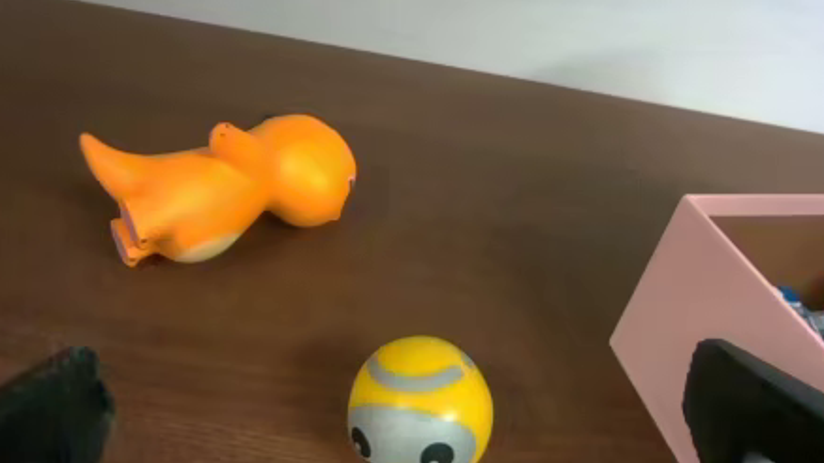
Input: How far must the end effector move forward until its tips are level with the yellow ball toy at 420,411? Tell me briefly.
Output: About 9.0 centimeters along the axis.
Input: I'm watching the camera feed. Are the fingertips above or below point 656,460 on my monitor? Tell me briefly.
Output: In the picture, the fingertips are above point 656,460.
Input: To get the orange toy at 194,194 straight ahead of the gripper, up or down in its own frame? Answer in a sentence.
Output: Shift down.
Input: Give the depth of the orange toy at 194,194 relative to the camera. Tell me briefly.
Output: 30.6 centimeters, roughly.
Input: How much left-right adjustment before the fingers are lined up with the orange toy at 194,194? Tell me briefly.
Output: Should be 10.4 centimeters left.
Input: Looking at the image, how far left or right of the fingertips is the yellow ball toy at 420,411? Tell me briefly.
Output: 0.7 centimeters right.
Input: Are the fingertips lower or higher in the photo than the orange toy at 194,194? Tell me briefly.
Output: In the photo, the fingertips appear lower than the orange toy at 194,194.
